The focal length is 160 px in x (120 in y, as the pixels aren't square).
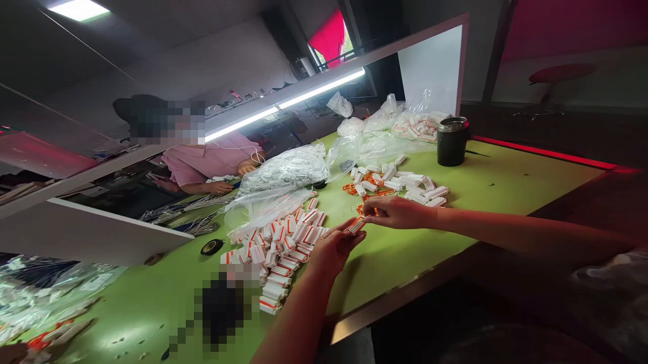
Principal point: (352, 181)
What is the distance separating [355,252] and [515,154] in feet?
1.668

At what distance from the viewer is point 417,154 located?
0.555 metres

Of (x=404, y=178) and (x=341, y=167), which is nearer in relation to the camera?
(x=404, y=178)

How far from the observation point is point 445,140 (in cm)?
40.3

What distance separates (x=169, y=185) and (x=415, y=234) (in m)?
2.913

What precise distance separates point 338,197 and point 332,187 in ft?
0.221

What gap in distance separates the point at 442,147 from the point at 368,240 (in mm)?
354

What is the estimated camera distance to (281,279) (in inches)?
13.50

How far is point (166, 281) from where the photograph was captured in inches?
19.44

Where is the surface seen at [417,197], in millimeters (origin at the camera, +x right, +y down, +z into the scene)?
(156, 52, 395)

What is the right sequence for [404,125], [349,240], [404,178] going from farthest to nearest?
[404,125] → [404,178] → [349,240]

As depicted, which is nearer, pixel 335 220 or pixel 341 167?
pixel 335 220

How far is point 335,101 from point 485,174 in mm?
717

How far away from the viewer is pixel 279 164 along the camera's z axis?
59.5 cm

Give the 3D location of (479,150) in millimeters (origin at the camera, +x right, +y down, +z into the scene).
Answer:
(363, -116, 470)

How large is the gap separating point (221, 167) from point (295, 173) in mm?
667

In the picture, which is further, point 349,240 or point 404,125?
point 404,125

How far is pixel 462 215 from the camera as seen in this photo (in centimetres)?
26.0

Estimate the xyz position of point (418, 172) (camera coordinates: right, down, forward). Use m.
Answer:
(0.192, -0.035, 0.485)

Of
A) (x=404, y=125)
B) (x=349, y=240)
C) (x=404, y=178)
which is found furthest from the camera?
(x=404, y=125)

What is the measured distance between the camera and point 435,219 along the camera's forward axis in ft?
0.859

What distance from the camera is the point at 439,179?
0.437m

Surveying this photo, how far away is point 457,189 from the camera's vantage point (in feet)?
1.308
